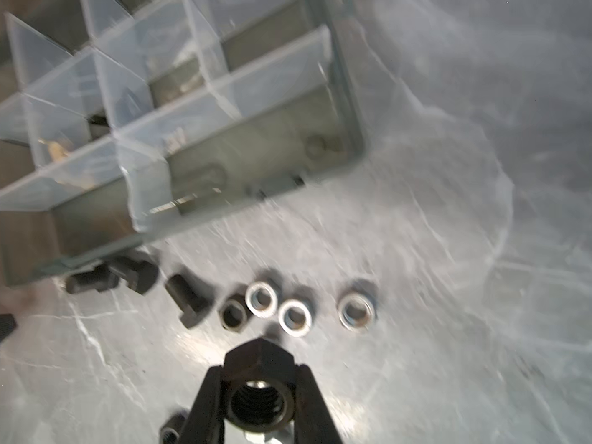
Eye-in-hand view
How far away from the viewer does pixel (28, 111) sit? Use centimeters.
18.6 centimeters
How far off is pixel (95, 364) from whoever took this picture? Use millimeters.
243 millimeters
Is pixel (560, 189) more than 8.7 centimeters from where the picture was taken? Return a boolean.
true
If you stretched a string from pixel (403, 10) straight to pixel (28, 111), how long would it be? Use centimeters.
27.7 centimeters
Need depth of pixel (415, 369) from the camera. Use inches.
7.8 inches
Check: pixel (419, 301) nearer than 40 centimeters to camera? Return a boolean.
true
